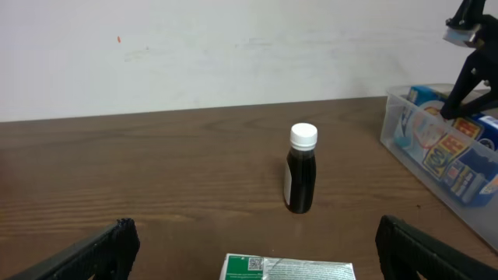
- Estimate the bottle @ (301,164)'s real width, not how big it looks in the image. [centimeters] Reply in plain English.
- The bottle @ (301,164) is approximately 3.4 cm in width.
